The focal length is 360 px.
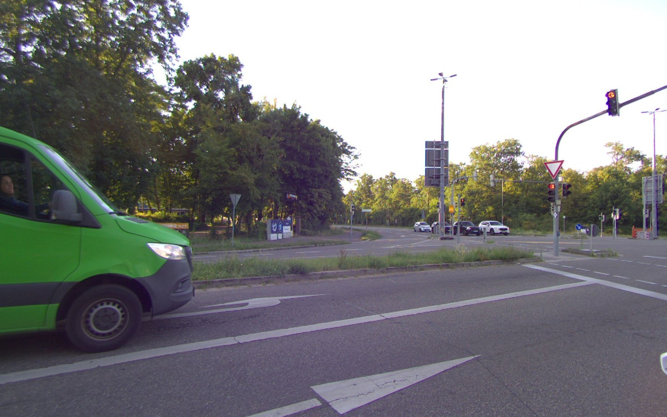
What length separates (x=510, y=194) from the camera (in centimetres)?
7279

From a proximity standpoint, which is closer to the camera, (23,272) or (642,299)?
(23,272)

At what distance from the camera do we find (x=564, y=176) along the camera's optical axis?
224 ft

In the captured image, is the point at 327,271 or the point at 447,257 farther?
the point at 447,257

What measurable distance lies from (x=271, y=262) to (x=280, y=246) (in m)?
12.1

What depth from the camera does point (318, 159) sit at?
39.5 metres

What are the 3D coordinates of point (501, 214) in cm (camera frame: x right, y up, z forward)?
(3436, -108, 7288)

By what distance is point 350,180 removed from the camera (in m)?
66.2

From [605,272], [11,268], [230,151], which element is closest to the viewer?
[11,268]

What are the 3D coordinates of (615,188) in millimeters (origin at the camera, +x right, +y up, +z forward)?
(46279, 3183, 58589)

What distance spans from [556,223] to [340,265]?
6543 centimetres

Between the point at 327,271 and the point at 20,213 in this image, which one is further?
the point at 327,271

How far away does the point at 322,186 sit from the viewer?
133ft

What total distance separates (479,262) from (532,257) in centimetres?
304

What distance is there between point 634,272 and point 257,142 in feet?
87.6

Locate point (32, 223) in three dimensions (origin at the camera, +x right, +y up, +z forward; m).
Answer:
(-2.92, -0.14, 3.45)

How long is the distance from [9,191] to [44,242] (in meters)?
0.54

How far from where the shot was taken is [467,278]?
8.38 m

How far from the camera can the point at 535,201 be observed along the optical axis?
70699 mm

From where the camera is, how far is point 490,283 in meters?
7.81

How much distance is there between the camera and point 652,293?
7109 millimetres

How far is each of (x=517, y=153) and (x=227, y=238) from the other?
74.3 metres

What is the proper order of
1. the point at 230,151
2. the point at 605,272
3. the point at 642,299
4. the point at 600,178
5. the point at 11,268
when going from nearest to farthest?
the point at 11,268, the point at 642,299, the point at 605,272, the point at 230,151, the point at 600,178
